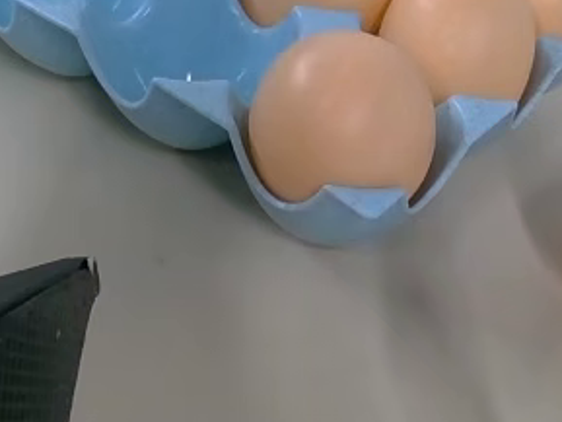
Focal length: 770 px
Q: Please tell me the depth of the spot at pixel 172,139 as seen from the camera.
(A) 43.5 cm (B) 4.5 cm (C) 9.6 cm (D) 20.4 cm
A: (D)
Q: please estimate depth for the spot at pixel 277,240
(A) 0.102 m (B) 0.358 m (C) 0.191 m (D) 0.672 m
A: (C)
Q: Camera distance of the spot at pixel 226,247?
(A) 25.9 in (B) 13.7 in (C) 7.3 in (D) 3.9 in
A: (C)
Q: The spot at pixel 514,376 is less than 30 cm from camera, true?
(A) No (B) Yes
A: (B)
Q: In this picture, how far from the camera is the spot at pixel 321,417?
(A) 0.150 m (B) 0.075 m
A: (A)
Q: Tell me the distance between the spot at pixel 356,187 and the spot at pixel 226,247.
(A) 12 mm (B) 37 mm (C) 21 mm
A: (B)
